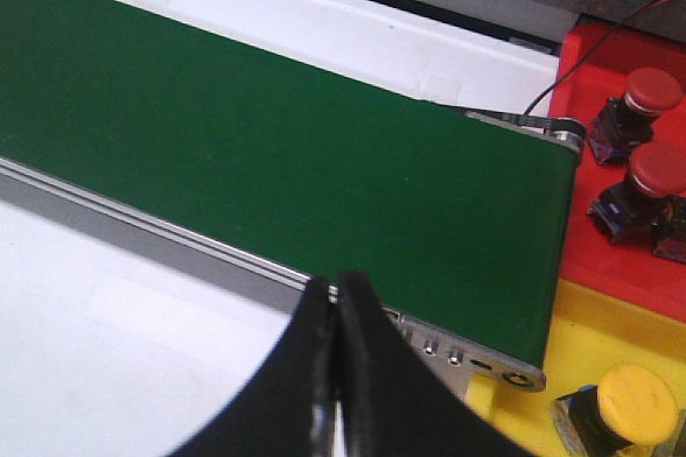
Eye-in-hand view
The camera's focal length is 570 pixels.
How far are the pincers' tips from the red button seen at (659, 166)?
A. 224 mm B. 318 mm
B
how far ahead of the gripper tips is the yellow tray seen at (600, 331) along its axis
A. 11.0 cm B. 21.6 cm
B
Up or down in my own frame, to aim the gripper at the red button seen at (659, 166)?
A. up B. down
B
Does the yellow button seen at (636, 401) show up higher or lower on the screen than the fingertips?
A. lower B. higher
A
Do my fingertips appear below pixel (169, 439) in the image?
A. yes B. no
B
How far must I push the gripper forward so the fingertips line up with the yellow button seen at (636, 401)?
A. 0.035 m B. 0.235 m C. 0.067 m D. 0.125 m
D
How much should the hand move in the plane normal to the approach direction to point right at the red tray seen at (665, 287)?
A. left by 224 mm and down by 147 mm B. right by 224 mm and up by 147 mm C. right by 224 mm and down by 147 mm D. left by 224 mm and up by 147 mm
C
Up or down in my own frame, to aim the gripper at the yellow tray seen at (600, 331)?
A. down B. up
A
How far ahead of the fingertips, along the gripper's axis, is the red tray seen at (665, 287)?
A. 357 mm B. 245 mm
B
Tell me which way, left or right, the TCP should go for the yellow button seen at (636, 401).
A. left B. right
B
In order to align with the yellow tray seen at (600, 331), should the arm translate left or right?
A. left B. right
B
